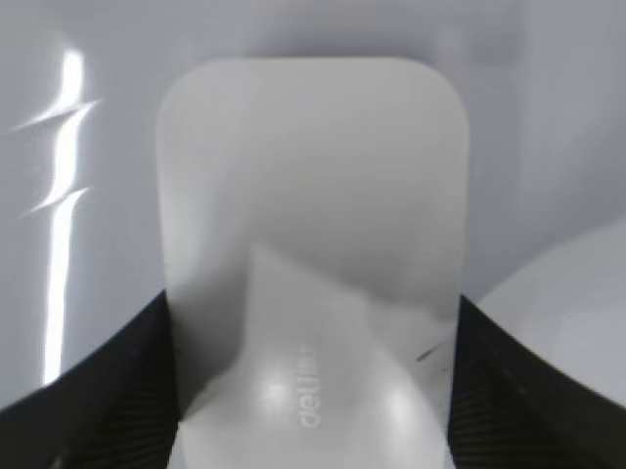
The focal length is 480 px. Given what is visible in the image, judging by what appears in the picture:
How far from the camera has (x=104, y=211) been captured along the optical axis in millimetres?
128

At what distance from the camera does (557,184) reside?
11.3cm

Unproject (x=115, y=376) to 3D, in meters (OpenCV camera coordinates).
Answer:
(-0.033, 0.027, 0.080)

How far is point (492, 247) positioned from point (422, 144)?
1.64 inches

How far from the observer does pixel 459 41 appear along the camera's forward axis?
105mm

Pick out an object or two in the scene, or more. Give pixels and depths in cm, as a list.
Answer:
- eraser (311, 216): 9.5 cm

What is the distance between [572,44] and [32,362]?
0.548 ft

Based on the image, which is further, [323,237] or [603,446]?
[323,237]

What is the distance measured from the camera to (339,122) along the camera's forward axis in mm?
92

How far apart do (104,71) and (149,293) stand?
5.9 cm

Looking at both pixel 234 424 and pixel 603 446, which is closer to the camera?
pixel 603 446

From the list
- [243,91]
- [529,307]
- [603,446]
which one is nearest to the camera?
[603,446]

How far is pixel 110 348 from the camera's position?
89mm

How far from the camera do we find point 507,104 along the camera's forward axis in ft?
0.355

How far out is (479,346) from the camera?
9.1 centimetres

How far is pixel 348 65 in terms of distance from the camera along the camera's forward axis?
0.090 meters

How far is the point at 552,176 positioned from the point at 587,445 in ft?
0.216

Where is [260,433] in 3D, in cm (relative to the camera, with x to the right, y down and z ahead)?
(-1.2, 4.8, 10.6)
